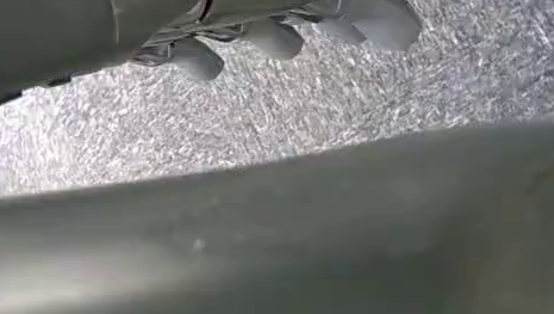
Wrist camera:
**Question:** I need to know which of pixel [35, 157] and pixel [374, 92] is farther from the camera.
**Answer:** Pixel [35, 157]

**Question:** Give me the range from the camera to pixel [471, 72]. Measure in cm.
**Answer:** 59.3cm

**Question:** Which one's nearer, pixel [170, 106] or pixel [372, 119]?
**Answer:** Pixel [372, 119]

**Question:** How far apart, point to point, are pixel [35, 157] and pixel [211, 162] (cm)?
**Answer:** 67.5cm

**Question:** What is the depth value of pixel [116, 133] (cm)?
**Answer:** 108.0cm

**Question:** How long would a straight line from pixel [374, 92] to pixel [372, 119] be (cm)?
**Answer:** 3.7cm

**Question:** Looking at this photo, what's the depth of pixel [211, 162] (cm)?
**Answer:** 90.5cm

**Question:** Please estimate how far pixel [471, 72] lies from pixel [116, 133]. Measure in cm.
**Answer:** 74.8cm

